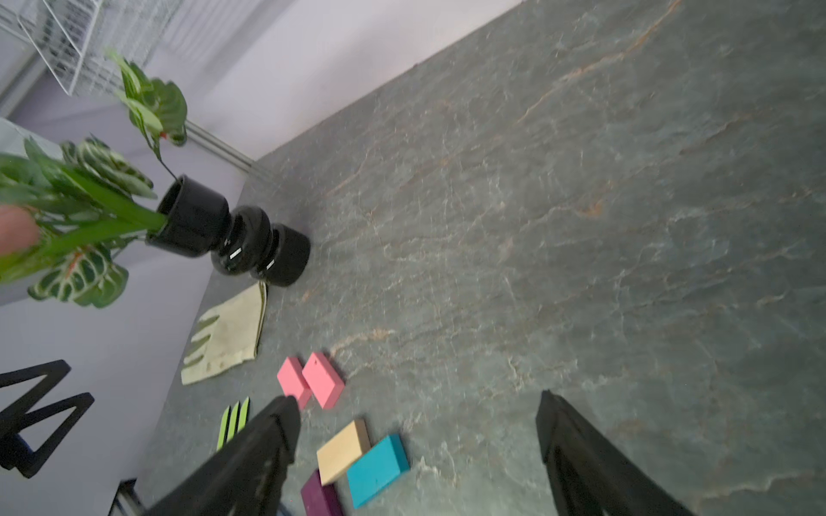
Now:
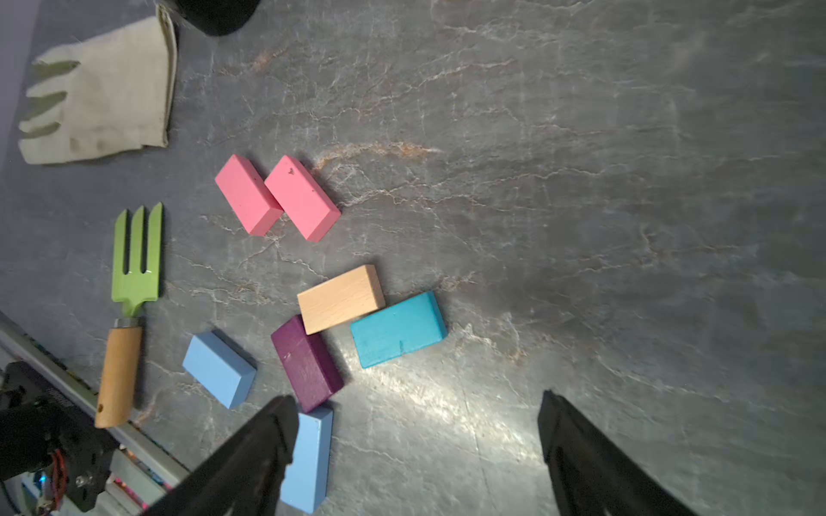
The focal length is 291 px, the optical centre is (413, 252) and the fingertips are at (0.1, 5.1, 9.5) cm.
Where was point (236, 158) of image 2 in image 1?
[288, 359]
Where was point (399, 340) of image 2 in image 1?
[375, 479]
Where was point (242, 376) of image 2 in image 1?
out of view
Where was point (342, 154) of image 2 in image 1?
[344, 344]
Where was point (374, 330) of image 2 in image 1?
[359, 473]
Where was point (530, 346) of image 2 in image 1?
[462, 469]
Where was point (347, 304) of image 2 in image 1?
[344, 454]
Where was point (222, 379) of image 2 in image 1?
out of view
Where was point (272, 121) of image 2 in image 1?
[310, 330]
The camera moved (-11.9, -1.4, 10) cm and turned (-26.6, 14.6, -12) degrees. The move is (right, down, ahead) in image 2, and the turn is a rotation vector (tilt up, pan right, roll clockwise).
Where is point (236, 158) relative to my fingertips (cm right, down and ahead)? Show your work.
In image 1: (288, 359)
Lens distortion: small
With the camera's turn undone = (288, 359) rotated by (26.6, -14.6, 12) degrees = (186, 185)
Disparity in x = 186 - 236 = -50 px
Pixels from centre = 186 - 413 = -227 px
Depth = (focal length * move right - pixels from centre * move ahead) / disparity = (291 * (-11.9) - (-227) * 10) / (-50) = (-3462.9 - (-2270)) / (-50) = -1192.9 / (-50) = 23.9 cm
Right of the camera ~ -14.7 cm
Down from the camera ~ -7.2 cm
Offset = (right, down, depth) - fingertips = (-14.7, -7.2, 23.9) - (0.1, 5.1, 9.5) = (-14.8, -12.3, 14.4) cm
Between the fingers? no
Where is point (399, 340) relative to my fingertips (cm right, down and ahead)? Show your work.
In image 1: (375, 479)
Lens distortion: small
With the camera's turn undone = (375, 479) rotated by (26.6, -14.6, 12) degrees = (282, 302)
Disparity in x = 282 - 399 = -117 px
Pixels from centre = 282 - 413 = -131 px
Depth = (focal length * move right - pixels from centre * move ahead) / disparity = (291 * (-11.9) - (-131) * 10) / (-117) = (-3462.9 - (-1310)) / (-117) = -2152.9 / (-117) = 18.4 cm
Right of the camera ~ -0.9 cm
Down from the camera ~ 5.2 cm
Offset = (right, down, depth) - fingertips = (-0.9, 5.2, 18.4) - (0.1, 5.1, 9.5) = (-1.0, 0.1, 8.9) cm
Between the fingers? no
